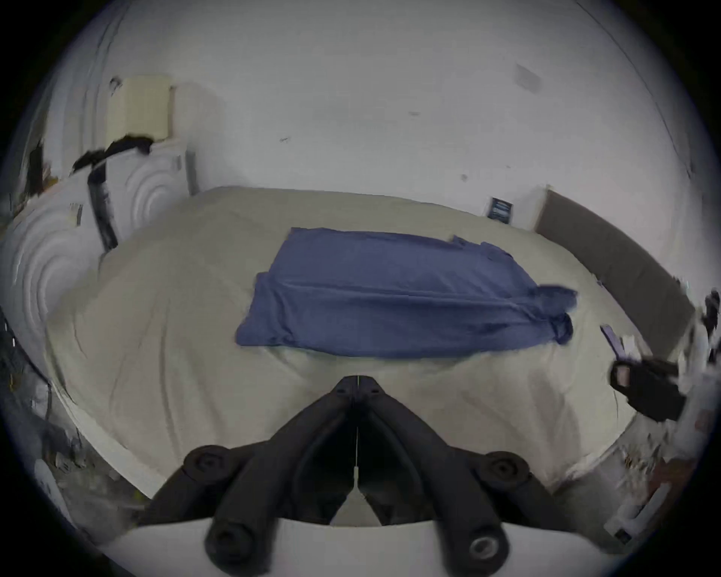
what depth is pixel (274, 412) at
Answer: Pixel (274, 412) lies at roughly 7.5 inches from the camera.
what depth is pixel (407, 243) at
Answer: Pixel (407, 243) lies at roughly 20.1 inches from the camera.
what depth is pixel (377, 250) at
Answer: Pixel (377, 250) lies at roughly 18.5 inches from the camera.
